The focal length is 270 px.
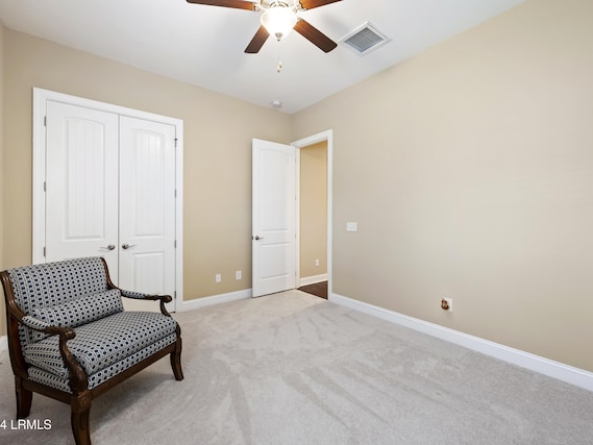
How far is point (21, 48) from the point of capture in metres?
2.63

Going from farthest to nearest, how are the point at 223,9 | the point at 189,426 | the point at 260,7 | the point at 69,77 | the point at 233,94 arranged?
the point at 233,94 → the point at 69,77 → the point at 223,9 → the point at 260,7 → the point at 189,426

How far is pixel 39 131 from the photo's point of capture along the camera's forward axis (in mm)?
2664

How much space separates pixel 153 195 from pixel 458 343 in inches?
144

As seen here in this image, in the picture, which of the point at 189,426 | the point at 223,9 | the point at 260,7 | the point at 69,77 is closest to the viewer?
the point at 189,426

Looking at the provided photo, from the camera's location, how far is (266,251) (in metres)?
4.19

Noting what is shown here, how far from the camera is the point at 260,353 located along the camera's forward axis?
2417mm

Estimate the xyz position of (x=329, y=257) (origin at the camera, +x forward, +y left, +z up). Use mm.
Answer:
(3933, -488, -514)

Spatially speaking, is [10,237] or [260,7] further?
[10,237]

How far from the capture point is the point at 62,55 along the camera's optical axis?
280cm

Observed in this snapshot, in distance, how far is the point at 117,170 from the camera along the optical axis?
307 cm

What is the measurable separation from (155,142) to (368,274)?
10.1 feet

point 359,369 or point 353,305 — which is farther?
point 353,305

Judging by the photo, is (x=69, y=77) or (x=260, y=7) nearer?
(x=260, y=7)

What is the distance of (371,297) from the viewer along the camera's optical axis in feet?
11.1

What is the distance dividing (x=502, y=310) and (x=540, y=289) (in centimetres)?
33

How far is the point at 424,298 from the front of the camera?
284 cm

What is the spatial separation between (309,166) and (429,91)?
239cm

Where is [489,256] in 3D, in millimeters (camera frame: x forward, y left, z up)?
(2380, -1711, -306)

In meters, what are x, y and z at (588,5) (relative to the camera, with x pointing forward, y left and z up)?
(1.88, -2.06, 1.53)

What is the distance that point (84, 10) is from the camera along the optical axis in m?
2.34

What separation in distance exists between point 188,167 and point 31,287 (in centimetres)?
217

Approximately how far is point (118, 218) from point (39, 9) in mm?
1895
